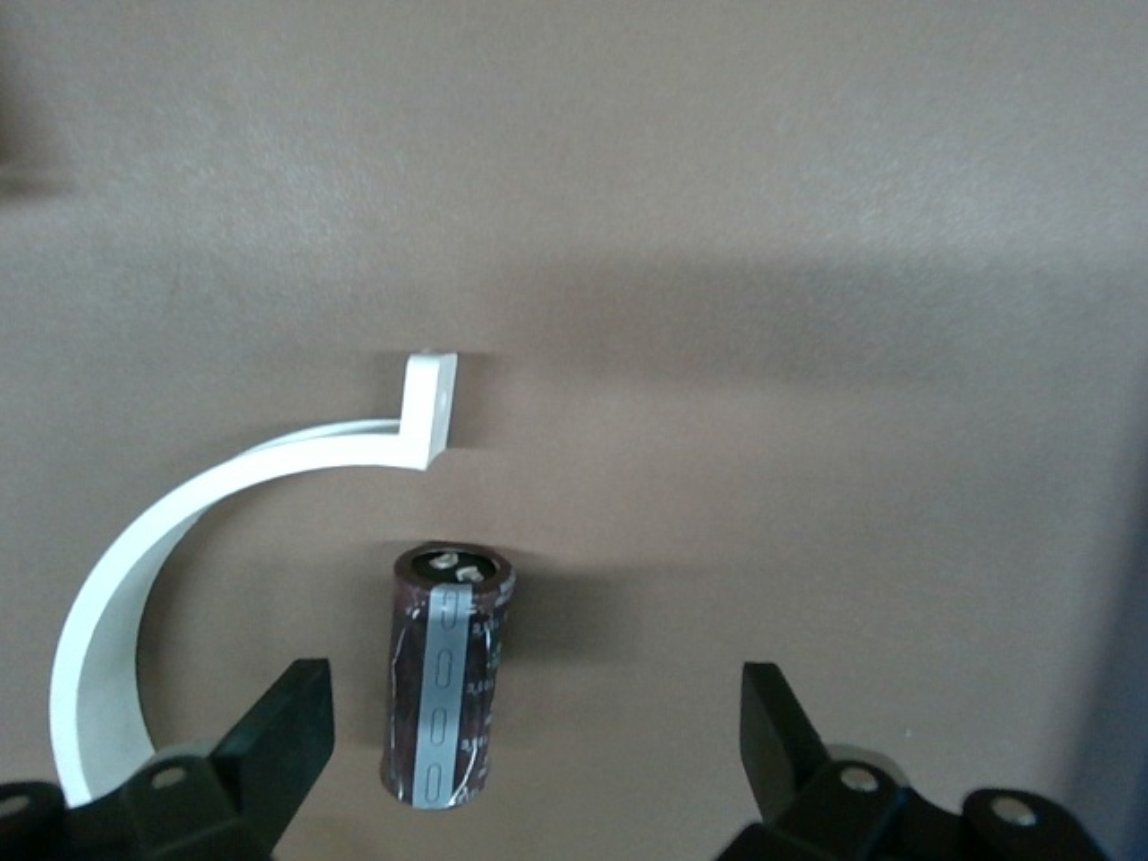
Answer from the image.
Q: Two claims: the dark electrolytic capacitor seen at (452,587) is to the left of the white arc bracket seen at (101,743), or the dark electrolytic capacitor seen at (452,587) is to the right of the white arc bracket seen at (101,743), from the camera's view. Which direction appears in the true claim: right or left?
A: right
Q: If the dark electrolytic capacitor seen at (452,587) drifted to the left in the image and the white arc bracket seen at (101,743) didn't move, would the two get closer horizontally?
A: yes
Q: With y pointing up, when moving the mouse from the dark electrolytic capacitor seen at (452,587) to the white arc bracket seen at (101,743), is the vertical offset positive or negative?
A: negative
